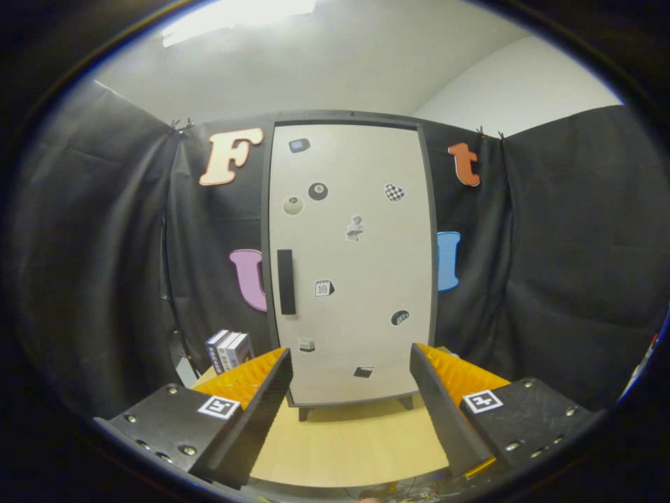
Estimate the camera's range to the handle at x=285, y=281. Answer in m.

0.454

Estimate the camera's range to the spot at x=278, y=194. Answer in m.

0.459

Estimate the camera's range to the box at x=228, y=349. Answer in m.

0.623

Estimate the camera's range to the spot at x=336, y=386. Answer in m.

0.480

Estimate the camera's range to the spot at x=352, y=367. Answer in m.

0.478

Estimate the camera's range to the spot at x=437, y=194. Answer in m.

0.931

